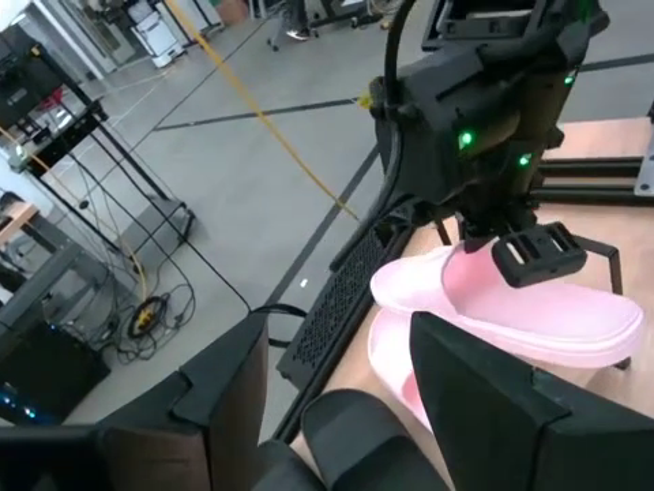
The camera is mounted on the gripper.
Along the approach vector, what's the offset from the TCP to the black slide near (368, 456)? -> 21.2cm
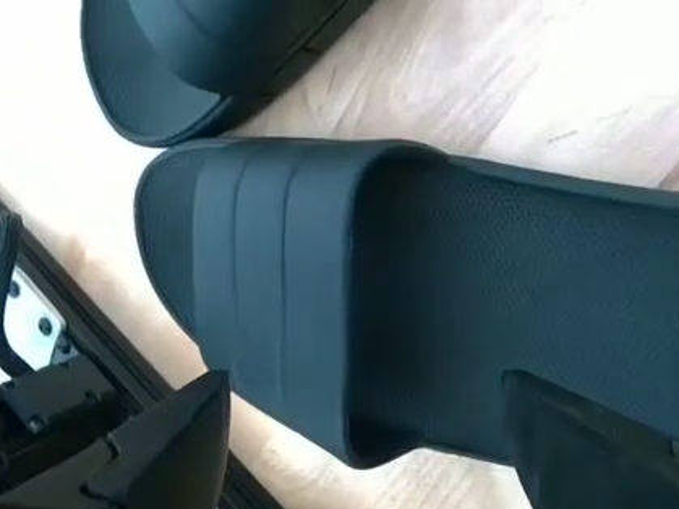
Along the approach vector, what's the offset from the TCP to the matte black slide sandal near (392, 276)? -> 4.8cm
